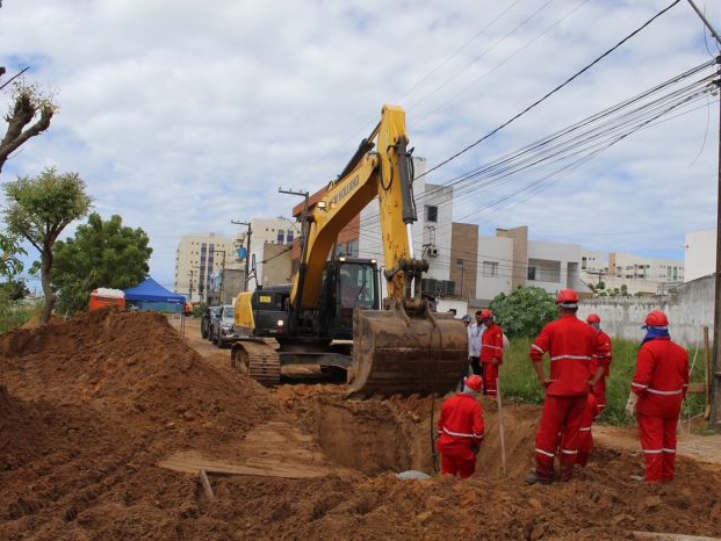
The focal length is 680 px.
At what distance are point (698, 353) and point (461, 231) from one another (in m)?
35.1

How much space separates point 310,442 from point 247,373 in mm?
4826

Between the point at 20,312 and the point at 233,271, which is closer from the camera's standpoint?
the point at 20,312

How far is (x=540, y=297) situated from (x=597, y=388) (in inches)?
486

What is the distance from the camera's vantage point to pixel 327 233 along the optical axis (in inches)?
459

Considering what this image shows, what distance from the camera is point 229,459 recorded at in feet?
22.2

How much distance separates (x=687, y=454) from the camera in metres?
8.57

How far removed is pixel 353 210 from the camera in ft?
35.1

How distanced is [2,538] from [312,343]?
31.0 feet

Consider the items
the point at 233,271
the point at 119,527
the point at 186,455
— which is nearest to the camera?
the point at 119,527

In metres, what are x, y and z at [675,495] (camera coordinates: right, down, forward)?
(2.57, 1.83, 5.52)

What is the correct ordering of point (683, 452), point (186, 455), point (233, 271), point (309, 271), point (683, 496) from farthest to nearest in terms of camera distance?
point (233, 271) → point (309, 271) → point (683, 452) → point (186, 455) → point (683, 496)

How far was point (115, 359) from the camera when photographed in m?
11.2

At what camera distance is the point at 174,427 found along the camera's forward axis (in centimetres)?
798

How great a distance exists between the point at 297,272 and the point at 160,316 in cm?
266

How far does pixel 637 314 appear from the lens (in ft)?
64.6

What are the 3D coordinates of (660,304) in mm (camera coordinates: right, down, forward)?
(8336, 952, 18827)

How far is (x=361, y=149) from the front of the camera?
1052cm

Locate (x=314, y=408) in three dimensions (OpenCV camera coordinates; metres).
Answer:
(-0.68, 2.02, 9.97)

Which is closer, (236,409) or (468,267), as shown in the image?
(236,409)

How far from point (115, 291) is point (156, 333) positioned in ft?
48.5

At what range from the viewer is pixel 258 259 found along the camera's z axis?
59.4 metres

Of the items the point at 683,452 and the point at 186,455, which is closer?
the point at 186,455
